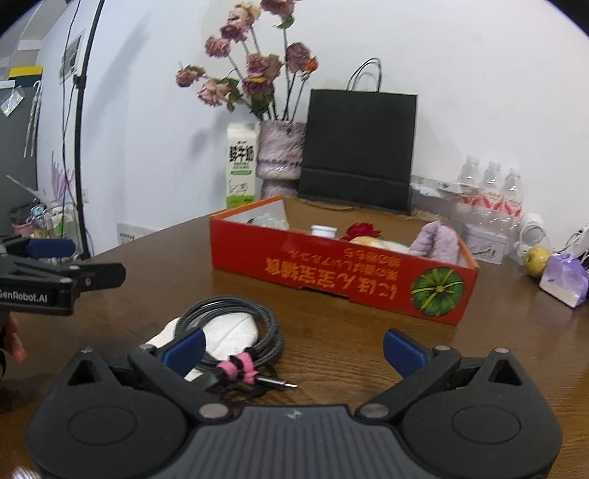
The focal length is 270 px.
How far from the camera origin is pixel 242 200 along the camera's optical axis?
66.3 cm

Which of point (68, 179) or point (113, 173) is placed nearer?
point (113, 173)

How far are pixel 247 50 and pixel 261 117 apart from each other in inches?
12.25

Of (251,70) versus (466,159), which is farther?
(466,159)

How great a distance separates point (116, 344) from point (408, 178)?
0.577 metres

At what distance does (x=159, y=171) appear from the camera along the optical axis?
938 mm

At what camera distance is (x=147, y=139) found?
91.0 centimetres

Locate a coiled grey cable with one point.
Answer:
[236,324]

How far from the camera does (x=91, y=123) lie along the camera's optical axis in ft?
3.339

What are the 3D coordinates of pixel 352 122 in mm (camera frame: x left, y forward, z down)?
(-126, 541, -319)

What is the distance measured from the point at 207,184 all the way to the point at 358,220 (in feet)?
1.946

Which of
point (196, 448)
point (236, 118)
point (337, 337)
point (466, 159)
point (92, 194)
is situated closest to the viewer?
point (196, 448)

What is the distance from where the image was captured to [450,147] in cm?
55.9

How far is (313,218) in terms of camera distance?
529 mm

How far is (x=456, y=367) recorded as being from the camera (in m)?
0.076

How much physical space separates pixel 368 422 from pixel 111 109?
149.2cm

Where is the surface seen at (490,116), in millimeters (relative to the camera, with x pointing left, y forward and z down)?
(-494, 481, -377)

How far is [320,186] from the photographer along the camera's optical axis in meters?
0.618

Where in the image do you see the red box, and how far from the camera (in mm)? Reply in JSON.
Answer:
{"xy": [342, 273], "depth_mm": 298}
